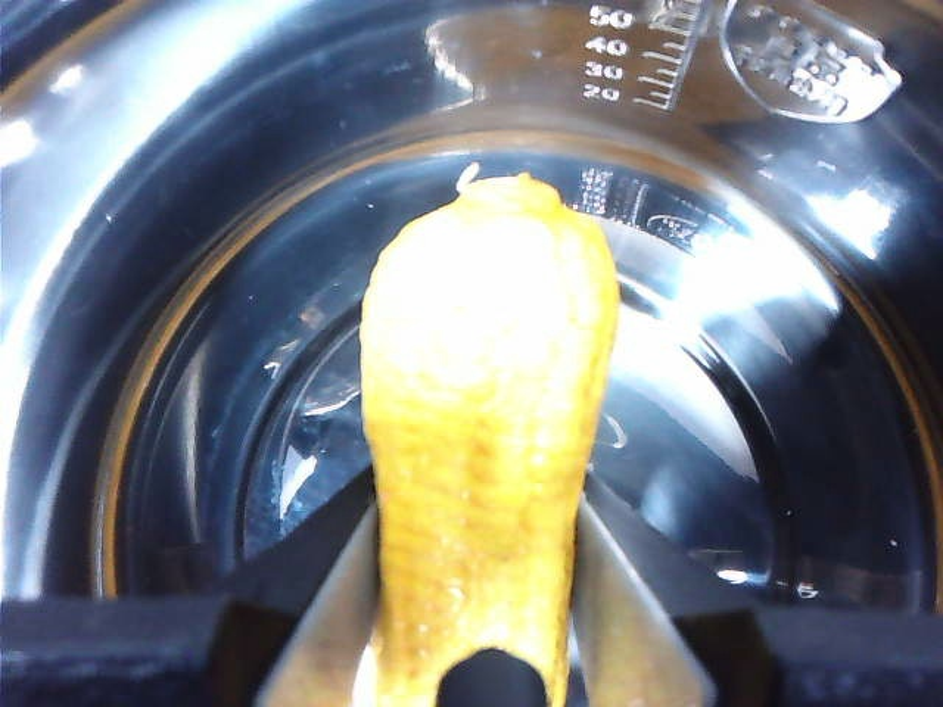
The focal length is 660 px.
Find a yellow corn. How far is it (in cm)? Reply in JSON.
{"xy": [486, 444], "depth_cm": 9.6}
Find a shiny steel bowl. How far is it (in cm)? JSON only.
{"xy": [179, 295], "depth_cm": 16.4}
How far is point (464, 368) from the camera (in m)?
0.093
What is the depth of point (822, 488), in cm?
17.4
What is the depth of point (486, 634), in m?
0.099
